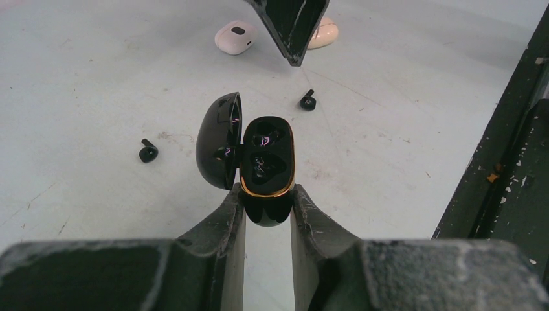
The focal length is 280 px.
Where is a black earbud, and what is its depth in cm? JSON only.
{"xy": [149, 151], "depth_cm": 27.9}
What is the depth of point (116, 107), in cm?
32.6
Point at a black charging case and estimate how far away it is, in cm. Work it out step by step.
Location: (263, 155)
Edge pixels: (199, 130), (293, 184)
Apparent size = sqrt((293 - 199)^2 + (184 - 130)^2) = 108 px
Physical size ≈ 4.4 cm
Depth = focal length * physical size / apparent size = 280 * 4.4 / 108 = 11.4 cm
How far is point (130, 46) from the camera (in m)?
0.389
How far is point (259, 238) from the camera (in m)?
0.233
